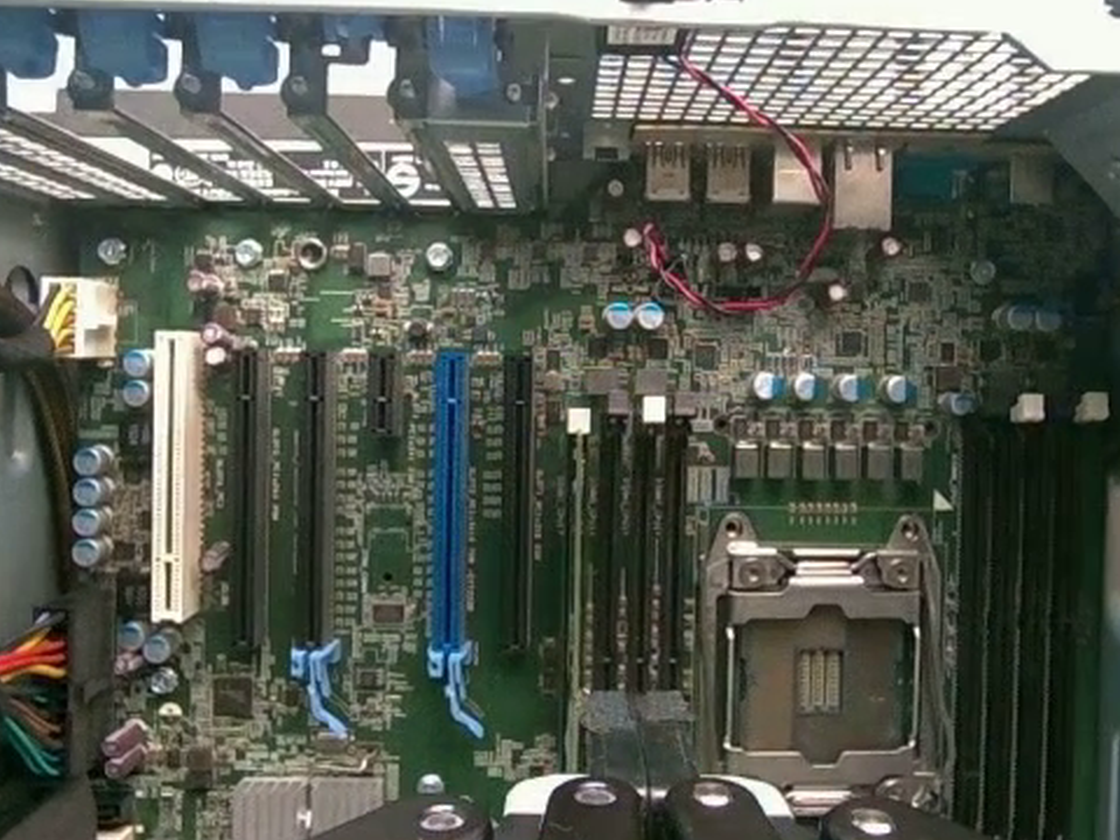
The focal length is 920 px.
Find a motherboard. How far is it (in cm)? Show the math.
Position in the image: (442, 500)
Opposite edges: (78, 559), (967, 496)
Size in pixels = √((967 - 78)² + (559 - 496)²) = 891 px
Physical size ≈ 27.9 cm
Depth = focal length · physical size / size in pixels = 920 · 27.9 / 891 = 28.8 cm
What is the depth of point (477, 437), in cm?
29.0
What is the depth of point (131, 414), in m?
0.285
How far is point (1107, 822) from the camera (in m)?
0.292
